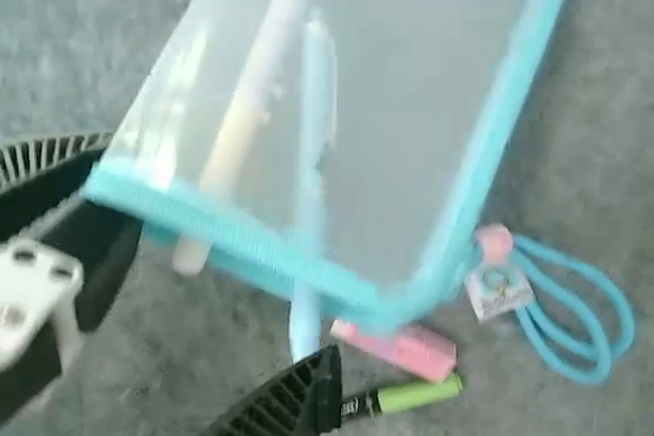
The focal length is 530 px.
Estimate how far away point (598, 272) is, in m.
0.26
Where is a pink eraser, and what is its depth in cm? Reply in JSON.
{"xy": [394, 346], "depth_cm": 25.2}
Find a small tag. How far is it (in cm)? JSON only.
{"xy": [493, 287], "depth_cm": 25.5}
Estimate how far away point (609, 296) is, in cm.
26.0
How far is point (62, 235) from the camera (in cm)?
14.5
